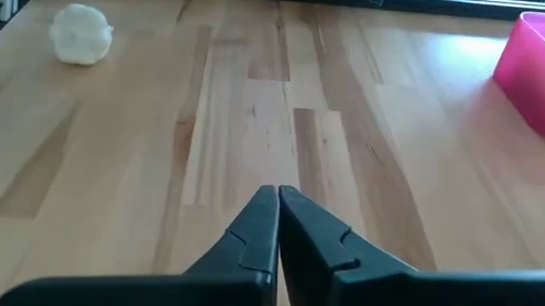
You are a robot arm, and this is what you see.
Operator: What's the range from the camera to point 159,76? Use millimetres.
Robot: approximately 343 millimetres
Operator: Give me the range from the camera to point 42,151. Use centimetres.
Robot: approximately 26.5 centimetres
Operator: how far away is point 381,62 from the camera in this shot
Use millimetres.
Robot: approximately 407 millimetres
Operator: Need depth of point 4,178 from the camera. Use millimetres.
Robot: approximately 244 millimetres
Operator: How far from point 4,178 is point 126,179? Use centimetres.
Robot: approximately 8.6 centimetres
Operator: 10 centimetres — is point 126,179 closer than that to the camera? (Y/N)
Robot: N
